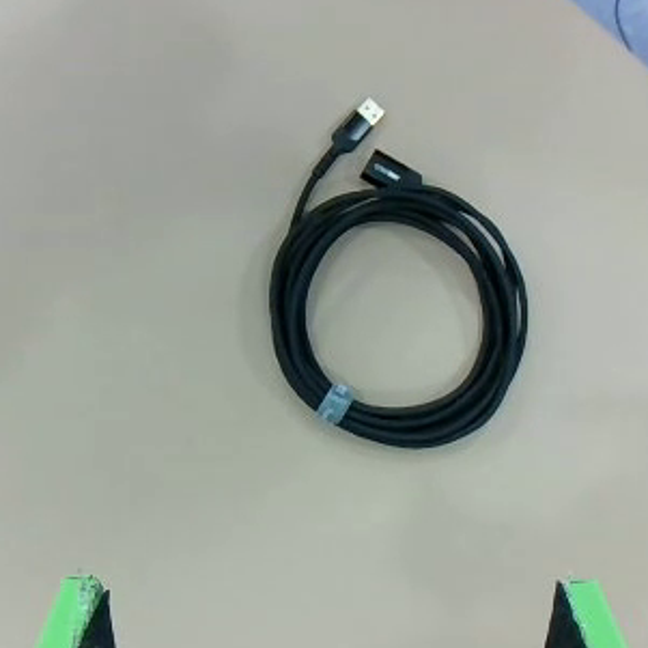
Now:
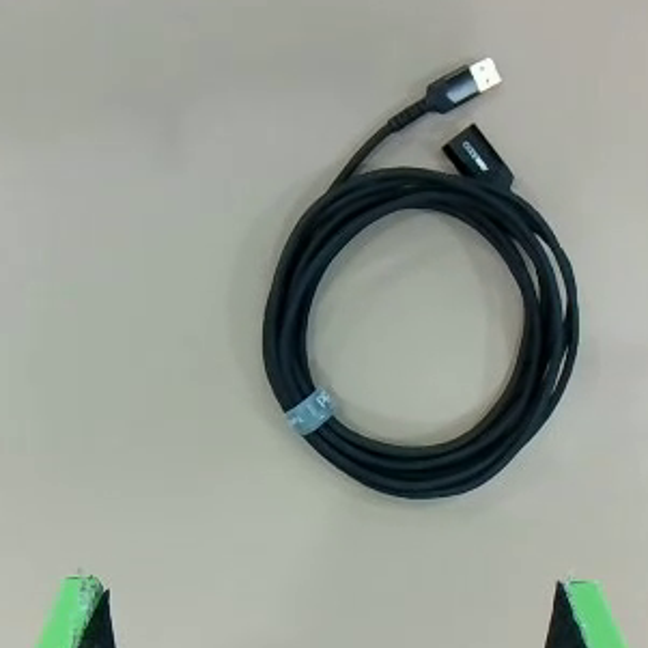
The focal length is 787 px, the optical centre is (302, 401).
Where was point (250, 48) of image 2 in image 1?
[191, 155]
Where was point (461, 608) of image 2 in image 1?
[520, 524]
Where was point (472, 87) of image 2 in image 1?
[365, 124]
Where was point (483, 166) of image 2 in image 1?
[395, 177]
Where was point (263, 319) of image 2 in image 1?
[274, 346]
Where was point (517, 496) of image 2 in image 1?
[527, 417]
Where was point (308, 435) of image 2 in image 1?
[340, 422]
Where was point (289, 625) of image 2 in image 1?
[384, 586]
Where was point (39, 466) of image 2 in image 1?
[138, 522]
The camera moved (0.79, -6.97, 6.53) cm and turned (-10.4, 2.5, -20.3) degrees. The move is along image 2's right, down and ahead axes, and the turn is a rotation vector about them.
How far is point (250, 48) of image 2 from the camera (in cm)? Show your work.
Same point in image 1: (191, 155)
Lens distortion: too large to triangulate
Depth by eye ≈ 31.0 cm
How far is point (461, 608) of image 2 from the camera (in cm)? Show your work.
Same point in image 1: (520, 524)
Lens distortion: too large to triangulate
Depth by eye ≈ 34.8 cm
